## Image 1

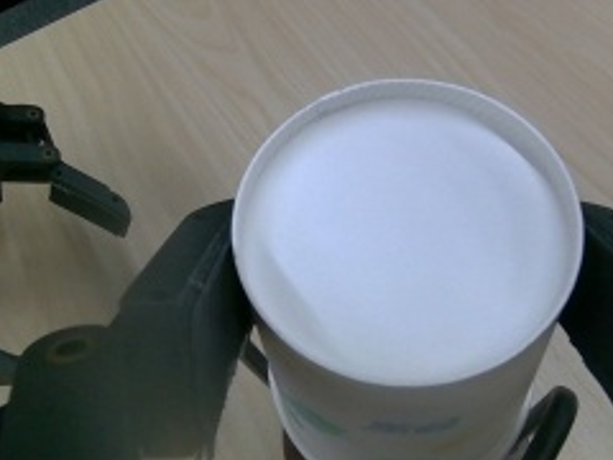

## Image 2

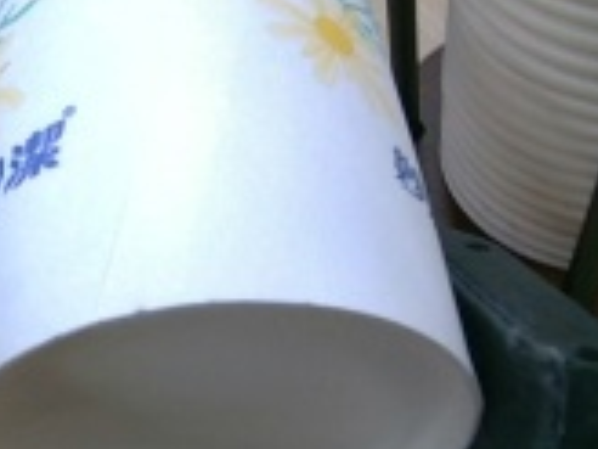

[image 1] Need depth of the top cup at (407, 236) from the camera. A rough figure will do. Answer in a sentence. It's 81 mm away.
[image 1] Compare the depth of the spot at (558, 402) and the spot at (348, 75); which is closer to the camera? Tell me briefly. The spot at (558, 402), I think.
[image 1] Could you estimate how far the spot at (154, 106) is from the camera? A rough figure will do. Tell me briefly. 366 mm or so.
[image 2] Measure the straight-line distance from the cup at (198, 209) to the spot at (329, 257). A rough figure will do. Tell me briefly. Best guess: 10 mm.
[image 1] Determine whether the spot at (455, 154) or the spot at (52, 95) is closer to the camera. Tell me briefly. Looks like the spot at (455, 154).
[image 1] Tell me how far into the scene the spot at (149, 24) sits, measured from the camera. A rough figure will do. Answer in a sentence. The depth is 401 mm.
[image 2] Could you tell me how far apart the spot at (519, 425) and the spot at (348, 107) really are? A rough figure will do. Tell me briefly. Straight line: 31 mm.
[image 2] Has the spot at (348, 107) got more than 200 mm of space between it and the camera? Nope.
